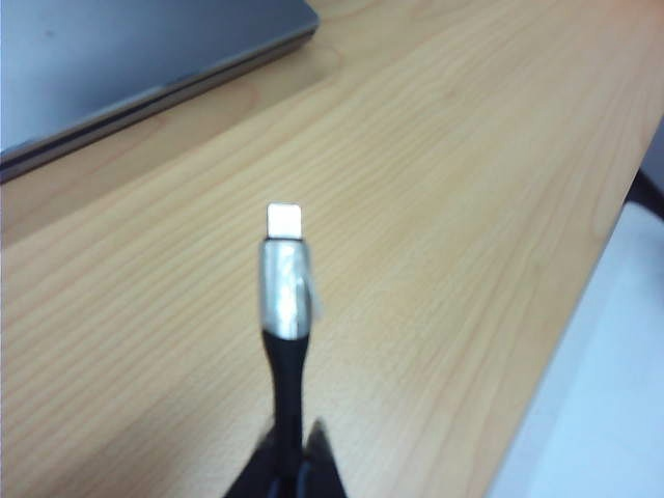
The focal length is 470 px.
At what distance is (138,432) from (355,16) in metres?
0.253

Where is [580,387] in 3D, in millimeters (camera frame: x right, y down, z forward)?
(118, 68, 233)

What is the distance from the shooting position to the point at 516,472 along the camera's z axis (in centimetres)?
19.5

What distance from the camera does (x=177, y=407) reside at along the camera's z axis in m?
0.149

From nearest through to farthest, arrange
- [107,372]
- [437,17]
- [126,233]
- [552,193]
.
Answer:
[107,372]
[126,233]
[552,193]
[437,17]

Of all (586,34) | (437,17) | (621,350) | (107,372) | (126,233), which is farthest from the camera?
(586,34)

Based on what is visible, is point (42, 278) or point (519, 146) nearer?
point (42, 278)

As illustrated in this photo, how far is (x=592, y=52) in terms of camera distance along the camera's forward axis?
0.422 m

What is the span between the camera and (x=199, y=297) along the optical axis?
0.547 ft

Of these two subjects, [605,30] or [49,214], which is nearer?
[49,214]

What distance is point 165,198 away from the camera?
0.582 feet

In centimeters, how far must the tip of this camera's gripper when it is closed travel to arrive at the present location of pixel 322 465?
1.4

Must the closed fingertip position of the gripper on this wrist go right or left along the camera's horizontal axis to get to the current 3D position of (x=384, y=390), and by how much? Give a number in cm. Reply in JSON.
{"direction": "right", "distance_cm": 2.6}

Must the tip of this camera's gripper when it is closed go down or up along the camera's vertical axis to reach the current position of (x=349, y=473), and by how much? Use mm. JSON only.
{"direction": "down", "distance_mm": 39}

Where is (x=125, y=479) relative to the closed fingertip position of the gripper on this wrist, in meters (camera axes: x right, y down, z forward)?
(-0.052, 0.027, 0.039)

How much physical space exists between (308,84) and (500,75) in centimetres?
16.1

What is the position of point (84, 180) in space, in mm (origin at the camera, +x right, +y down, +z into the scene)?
(-90, -25, 167)

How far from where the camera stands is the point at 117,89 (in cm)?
16.8

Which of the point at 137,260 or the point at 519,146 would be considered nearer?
the point at 137,260

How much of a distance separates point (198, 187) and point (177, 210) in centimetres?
1.4

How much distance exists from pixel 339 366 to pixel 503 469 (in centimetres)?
8.2

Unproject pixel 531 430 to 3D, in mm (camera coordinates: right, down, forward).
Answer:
(84, 79, 208)

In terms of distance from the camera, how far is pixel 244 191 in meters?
0.195

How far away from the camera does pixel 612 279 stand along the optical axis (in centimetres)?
28.4

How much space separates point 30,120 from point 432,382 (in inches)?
6.78

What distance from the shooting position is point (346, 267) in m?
0.201

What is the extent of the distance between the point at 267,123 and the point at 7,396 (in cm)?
14.4
